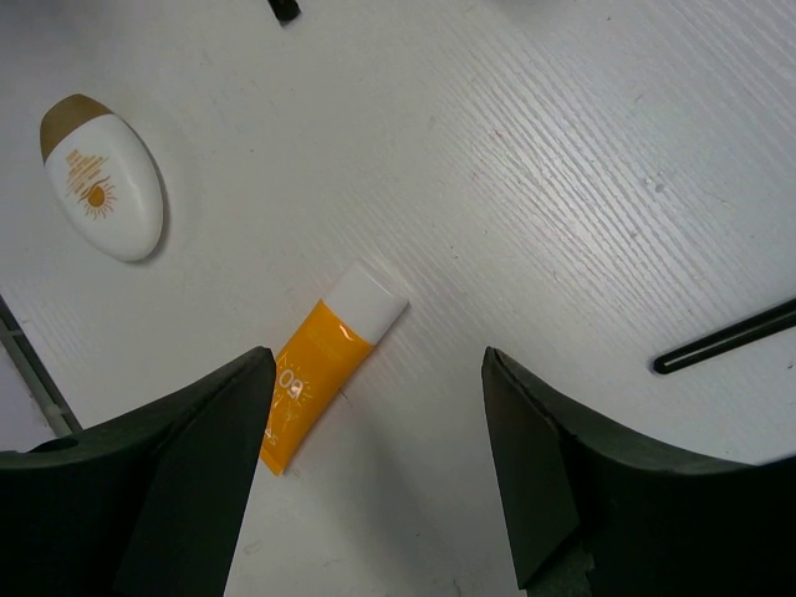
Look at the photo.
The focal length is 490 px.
What is the lateral distance, with direction, from the gripper tips to the thin brush handle near (736,336) in millimetres? No need to be exact. Answer in a sentence.

I need to move sideways to line up with the thin brush handle near (736,336), and the move is 144 millimeters to the right.

Robot, how far forward along the approach axis is the thin brush handle near (736,336) from your fingertips in millimetres? No need to be exact. Answer in a sentence.

Ignoring sideways offset, the thin brush handle near (736,336) is ahead of the fingertips along the gripper's axis by 33 millimeters.

Which way is the orange white-capped tube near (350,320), left or right of the gripper jaws? Answer in a sentence.

Horizontally, the orange white-capped tube is offset from the gripper to the left.

how much further does the gripper need to advance to be level with the orange white-capped tube
In millimetres, please. No need to be exact. Answer in a sentence.

The remaining forward travel before the fingers are even with the orange white-capped tube is 59 millimeters.

